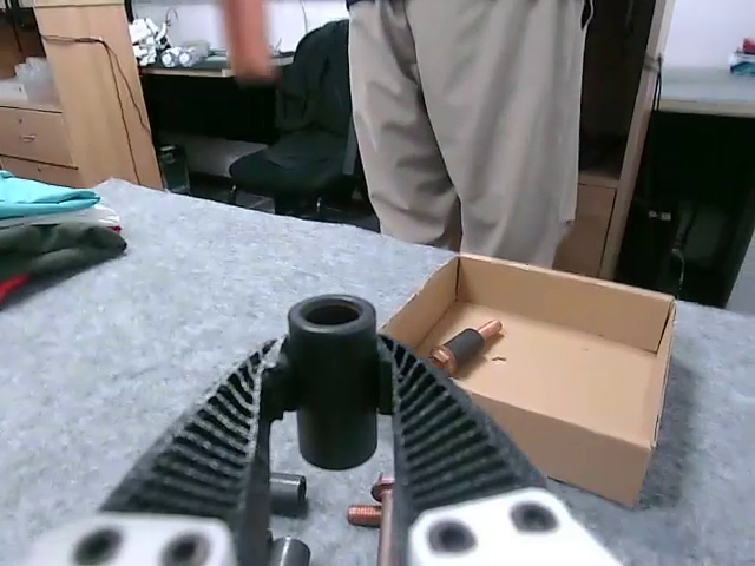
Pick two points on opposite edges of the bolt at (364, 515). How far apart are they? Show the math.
Actual size ~ 1.5 cm
Edge pixels: (347, 515), (380, 515)
Size in pixels = 380 - 347 = 33 px
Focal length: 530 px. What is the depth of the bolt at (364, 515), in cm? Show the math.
Depth = focal length * actual size / size in pixels = 530 * 1.5 / 33 = 24.1 cm
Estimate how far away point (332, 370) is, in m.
0.119
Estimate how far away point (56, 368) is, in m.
0.355
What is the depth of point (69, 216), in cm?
47.1
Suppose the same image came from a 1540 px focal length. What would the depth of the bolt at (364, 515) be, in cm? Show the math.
Depth = focal length * actual size / size in pixels = 1540 * 1.5 / 33 = 70.0 cm
